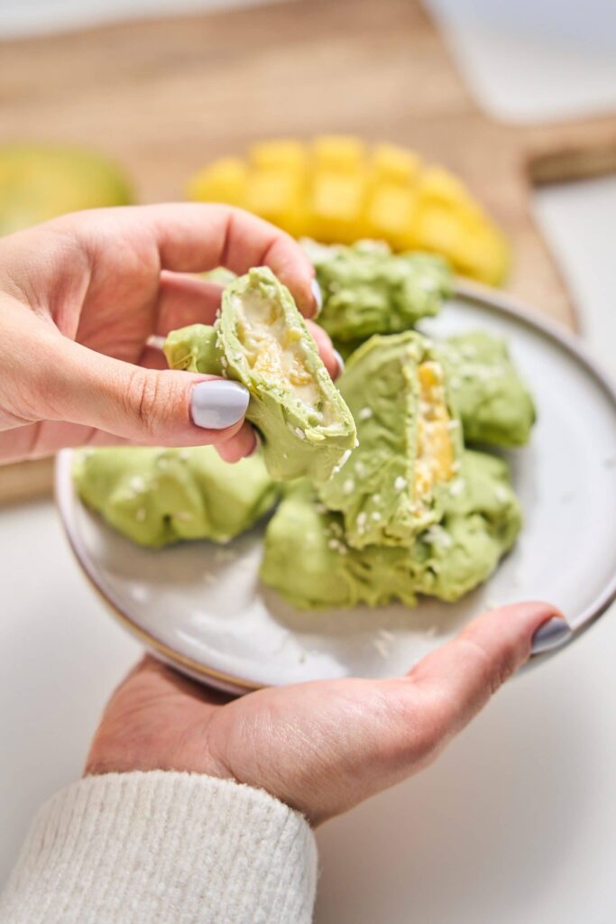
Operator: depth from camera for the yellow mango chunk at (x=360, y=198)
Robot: The camera is 52.6 centimeters from the yellow mango chunk at (x=360, y=198).
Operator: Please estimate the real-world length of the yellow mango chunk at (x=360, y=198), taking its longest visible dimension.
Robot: That's around 10.9 centimeters.
